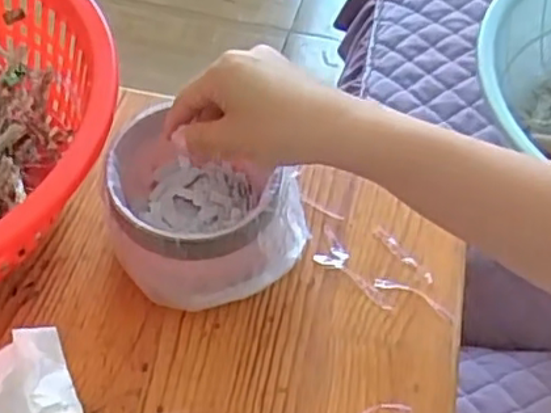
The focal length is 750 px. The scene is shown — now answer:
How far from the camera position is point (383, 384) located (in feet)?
1.63

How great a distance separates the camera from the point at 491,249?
43.0 centimetres

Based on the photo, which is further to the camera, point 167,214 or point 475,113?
point 475,113

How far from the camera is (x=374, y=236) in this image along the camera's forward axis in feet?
1.84

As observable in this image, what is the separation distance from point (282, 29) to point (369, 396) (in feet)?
3.68

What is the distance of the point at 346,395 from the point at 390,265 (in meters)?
0.11

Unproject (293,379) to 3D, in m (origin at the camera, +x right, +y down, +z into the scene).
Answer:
(0.010, 0.114, 0.495)

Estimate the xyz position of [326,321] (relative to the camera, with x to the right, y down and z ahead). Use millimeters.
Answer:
(33, 79, 520)

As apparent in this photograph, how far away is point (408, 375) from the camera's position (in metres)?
0.50

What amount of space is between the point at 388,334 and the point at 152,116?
8.68 inches

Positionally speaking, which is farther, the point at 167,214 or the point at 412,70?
the point at 412,70

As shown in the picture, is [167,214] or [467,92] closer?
[167,214]

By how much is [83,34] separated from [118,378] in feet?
0.79

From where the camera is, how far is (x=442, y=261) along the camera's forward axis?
547 mm

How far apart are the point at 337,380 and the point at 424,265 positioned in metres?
0.11

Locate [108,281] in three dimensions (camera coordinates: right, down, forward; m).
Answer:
(-0.120, 0.054, 0.526)

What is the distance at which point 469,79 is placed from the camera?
78.5 centimetres

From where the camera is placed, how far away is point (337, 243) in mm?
557

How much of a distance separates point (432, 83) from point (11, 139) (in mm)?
443

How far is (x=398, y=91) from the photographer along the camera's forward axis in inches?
31.24

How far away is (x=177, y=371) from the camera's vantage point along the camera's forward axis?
49.5cm
